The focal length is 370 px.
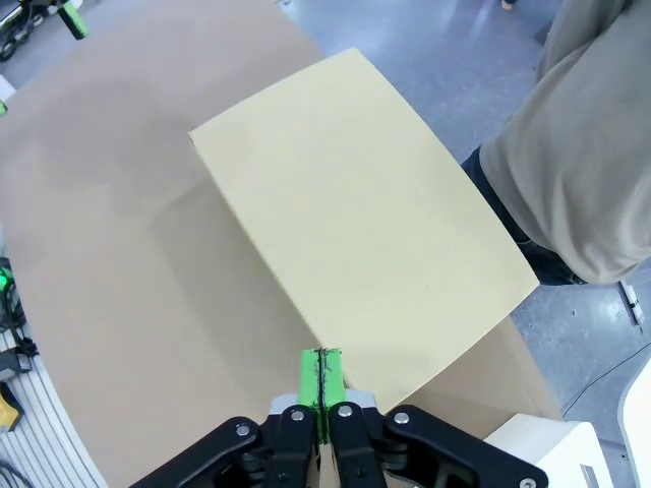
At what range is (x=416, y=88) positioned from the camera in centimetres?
138.4

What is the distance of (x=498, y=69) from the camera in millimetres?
1352

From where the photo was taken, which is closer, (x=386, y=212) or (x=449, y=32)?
(x=386, y=212)

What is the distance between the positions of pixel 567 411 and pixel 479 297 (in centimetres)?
129.9

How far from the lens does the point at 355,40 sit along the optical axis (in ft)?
4.837

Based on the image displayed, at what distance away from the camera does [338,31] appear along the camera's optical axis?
1.498 metres

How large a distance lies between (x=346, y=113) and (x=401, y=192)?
0.324 ft

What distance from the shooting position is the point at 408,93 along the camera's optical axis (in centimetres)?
138.6

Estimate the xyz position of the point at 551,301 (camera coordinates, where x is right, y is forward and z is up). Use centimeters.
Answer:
(88.4, 121.9, -17.5)

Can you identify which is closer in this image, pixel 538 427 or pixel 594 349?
pixel 538 427

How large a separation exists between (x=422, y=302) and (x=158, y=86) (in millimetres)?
538

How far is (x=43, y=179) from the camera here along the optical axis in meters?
0.554

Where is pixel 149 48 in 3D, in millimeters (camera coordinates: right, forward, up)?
(-321, 568, 389)

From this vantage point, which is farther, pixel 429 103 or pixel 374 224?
pixel 429 103

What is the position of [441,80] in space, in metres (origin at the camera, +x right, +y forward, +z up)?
(0.509, 1.377, 0.730)

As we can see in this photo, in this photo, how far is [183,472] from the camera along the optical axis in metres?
0.075

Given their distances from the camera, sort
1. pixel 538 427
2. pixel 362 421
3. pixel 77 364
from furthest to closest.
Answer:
1. pixel 77 364
2. pixel 538 427
3. pixel 362 421

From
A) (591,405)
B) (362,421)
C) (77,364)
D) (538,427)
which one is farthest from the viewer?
(591,405)

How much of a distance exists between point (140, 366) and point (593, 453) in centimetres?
56.3

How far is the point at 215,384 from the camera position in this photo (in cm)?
43.4

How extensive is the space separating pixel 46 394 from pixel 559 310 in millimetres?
1601

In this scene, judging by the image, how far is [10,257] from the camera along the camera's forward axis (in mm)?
528

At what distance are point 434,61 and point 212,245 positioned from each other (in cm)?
139.7
